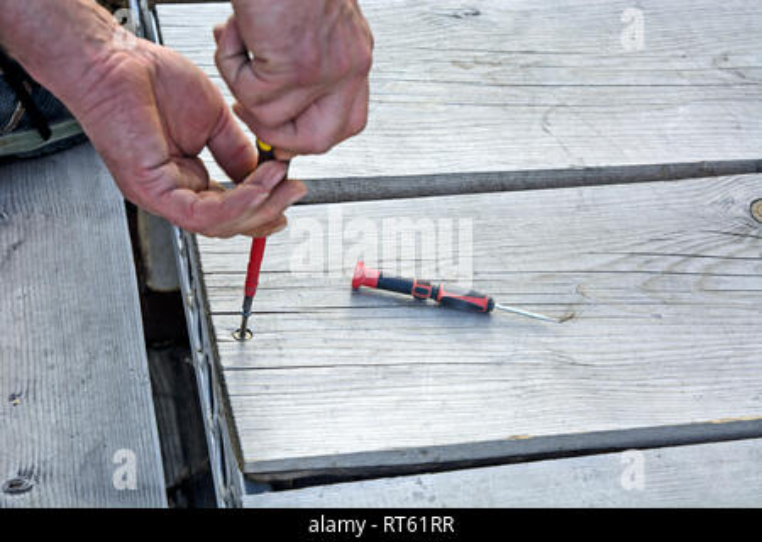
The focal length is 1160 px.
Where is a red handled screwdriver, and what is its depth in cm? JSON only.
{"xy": [437, 293], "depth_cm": 79.9}
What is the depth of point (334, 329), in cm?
79.2
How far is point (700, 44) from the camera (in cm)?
101.1
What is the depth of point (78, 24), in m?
0.755
